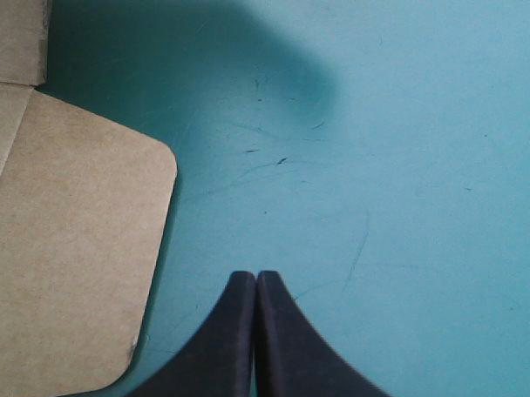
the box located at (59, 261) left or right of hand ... left
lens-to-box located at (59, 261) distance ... 8.4 inches
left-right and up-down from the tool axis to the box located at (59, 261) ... 3.7 inches to the left, 1.4 inches down
